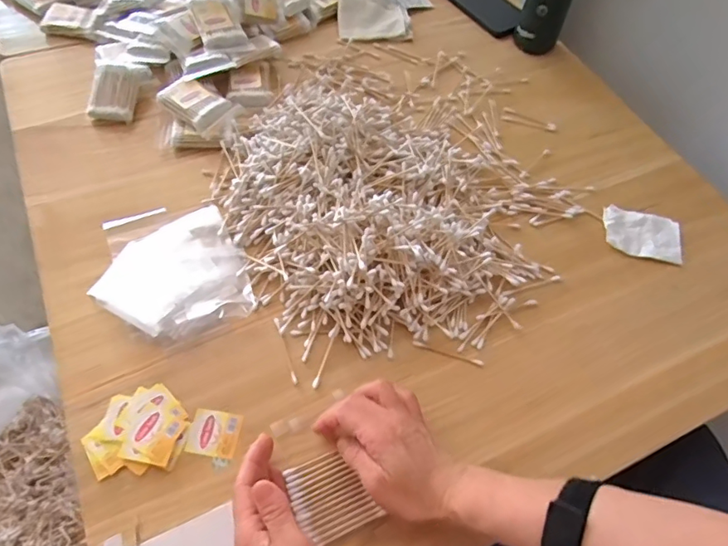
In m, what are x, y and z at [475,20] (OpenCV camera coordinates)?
(0.165, -0.374, 0.754)

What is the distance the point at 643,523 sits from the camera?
0.989ft

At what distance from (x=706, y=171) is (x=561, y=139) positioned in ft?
0.918

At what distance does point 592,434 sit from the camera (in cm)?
48.9

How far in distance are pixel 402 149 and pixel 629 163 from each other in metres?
0.271

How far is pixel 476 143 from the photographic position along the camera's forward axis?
635 mm

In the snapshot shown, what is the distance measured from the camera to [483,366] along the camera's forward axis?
496mm

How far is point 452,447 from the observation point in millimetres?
469

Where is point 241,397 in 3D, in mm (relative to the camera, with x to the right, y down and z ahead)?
(-112, 113, 466)

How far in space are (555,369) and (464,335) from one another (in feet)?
0.317

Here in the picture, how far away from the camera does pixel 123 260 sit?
1.687 ft

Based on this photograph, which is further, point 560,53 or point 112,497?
point 560,53

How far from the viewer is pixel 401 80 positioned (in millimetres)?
684

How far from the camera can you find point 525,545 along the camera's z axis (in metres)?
0.335

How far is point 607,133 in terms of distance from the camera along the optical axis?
2.059 feet

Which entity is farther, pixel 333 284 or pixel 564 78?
pixel 564 78

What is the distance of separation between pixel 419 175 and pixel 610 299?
243mm

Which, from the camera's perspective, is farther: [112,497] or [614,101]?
[614,101]

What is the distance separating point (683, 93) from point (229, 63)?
63.2 centimetres

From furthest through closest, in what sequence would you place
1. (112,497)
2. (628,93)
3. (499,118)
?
(628,93), (499,118), (112,497)

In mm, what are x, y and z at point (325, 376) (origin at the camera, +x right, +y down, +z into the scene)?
(-36, 97, 478)

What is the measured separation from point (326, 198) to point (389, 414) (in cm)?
24.2

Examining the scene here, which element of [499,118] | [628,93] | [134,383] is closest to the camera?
[134,383]
